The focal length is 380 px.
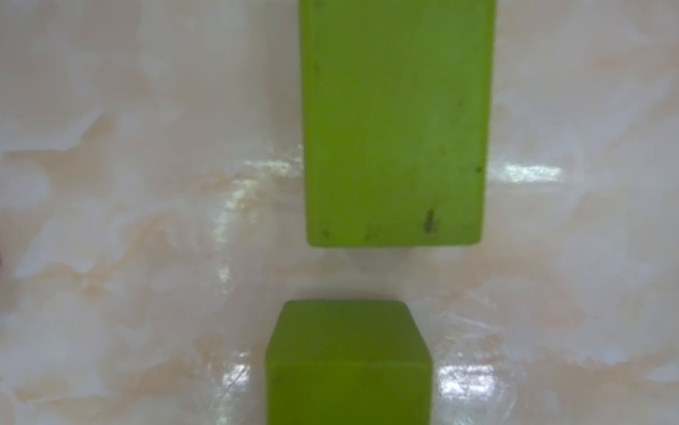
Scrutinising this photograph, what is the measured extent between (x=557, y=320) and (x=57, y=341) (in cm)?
13.1

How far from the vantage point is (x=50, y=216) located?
0.093m

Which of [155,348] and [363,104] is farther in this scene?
[155,348]

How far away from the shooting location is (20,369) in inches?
3.95

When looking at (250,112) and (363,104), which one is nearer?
(363,104)

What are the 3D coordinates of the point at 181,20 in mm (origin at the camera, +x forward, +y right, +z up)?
(86, -35, 39)

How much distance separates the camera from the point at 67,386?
0.330ft

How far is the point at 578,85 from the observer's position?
8.5 cm

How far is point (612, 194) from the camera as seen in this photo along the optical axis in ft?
0.292

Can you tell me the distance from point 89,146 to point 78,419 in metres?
0.071

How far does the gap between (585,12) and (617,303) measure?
0.065 metres

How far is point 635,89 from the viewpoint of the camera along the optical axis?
8.5cm

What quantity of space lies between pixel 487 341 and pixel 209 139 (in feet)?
0.274

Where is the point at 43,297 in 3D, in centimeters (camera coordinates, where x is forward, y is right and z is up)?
(9.7, -7.6, -2.1)

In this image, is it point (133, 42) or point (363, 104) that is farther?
point (133, 42)

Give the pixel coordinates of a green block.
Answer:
(348, 390)

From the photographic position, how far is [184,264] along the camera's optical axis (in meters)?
0.094

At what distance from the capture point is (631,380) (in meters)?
0.096
